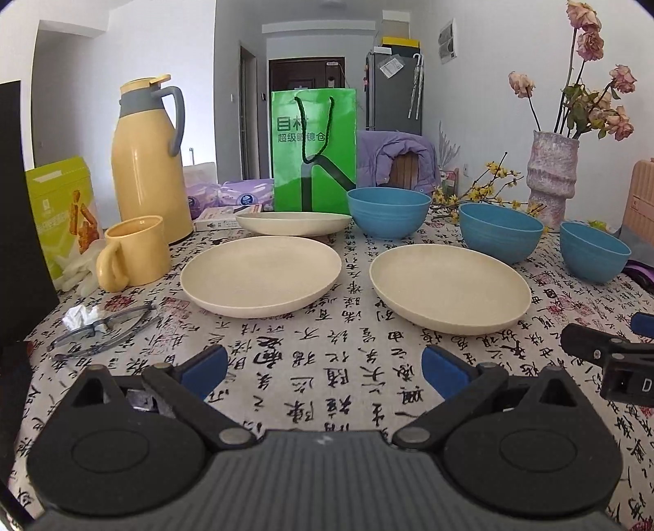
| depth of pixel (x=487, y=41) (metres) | 1.19 |
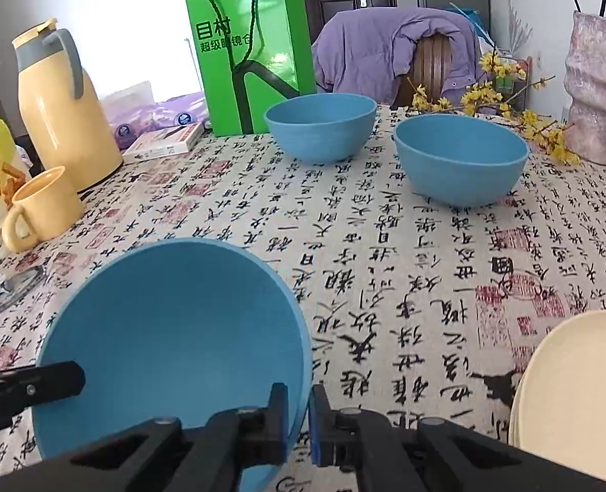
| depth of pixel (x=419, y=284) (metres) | 0.30 |
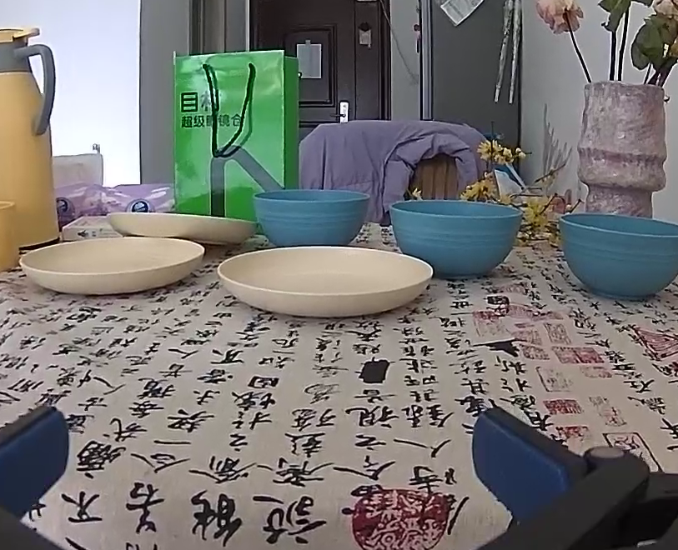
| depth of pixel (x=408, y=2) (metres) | 4.70 |
